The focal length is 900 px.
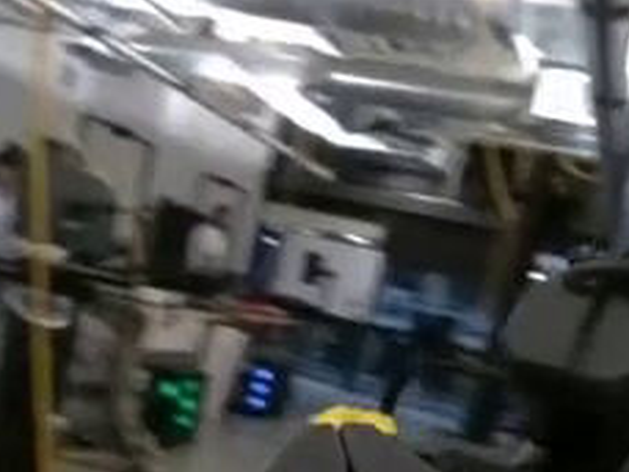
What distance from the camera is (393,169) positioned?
18.616 ft

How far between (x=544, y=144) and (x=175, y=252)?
7.586 ft

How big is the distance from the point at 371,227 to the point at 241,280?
877 millimetres

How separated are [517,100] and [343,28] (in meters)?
1.16

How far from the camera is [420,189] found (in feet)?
18.60

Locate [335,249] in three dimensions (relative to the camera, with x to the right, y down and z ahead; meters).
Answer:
(0.116, 0.097, 5.627)

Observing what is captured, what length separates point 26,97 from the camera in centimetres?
585.3

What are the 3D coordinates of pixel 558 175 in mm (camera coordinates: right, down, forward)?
(1467, -353, 5600)

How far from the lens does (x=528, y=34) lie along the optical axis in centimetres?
474.0

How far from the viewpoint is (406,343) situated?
5595mm

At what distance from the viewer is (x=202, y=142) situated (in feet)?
18.73

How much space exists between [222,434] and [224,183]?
1723 millimetres

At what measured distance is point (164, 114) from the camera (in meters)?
5.70

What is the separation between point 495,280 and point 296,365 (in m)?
1.35

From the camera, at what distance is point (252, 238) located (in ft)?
18.57

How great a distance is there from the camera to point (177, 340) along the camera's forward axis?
5.42m

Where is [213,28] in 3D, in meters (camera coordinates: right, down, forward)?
(-0.613, -1.220, 5.435)
